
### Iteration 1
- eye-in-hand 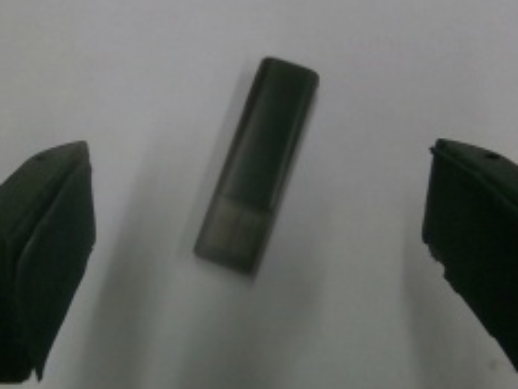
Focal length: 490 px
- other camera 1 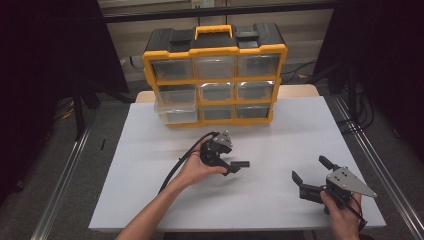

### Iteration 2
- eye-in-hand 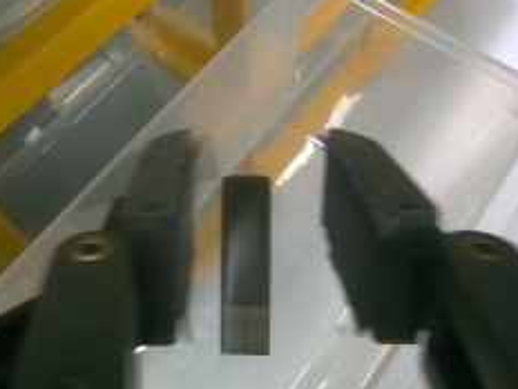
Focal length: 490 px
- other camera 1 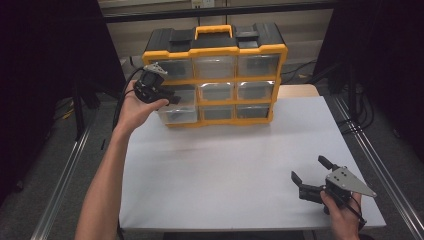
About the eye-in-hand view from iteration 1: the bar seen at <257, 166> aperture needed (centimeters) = 1.8
